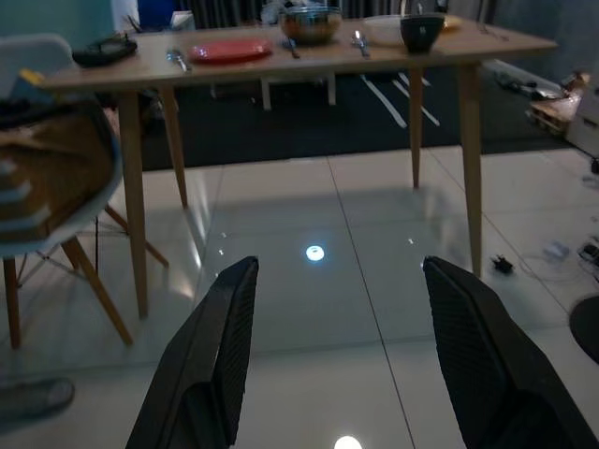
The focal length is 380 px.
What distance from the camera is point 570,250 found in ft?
4.171

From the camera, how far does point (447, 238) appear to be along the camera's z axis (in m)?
1.358

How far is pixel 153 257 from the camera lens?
1353 millimetres

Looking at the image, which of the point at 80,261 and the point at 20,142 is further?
the point at 80,261

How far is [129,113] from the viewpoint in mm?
882

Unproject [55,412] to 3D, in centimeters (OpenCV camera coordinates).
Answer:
(-57.5, 45.1, 89.9)

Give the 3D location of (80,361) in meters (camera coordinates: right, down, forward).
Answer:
(-0.579, 0.372, 1.007)

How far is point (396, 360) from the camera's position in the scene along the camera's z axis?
967 millimetres

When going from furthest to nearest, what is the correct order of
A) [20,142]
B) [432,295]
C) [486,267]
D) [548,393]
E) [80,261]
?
[486,267] > [80,261] > [20,142] > [432,295] > [548,393]

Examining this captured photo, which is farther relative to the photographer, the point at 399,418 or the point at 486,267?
the point at 486,267

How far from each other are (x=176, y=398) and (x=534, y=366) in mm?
66

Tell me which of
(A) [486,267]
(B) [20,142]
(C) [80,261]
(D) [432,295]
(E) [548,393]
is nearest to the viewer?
(E) [548,393]

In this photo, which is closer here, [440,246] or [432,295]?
[432,295]

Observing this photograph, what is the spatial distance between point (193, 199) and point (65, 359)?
815 millimetres

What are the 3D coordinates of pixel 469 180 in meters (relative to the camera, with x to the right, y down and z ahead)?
(0.456, -0.110, 1.020)

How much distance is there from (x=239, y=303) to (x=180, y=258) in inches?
52.48

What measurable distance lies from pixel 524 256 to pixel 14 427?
4.895 ft

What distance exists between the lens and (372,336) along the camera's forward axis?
103.3 cm

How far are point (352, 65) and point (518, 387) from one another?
2.584 feet

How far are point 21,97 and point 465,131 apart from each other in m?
1.090

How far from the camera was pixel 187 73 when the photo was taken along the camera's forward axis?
0.779 metres

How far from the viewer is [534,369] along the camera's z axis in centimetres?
7.0

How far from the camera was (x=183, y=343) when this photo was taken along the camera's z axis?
7.4 centimetres
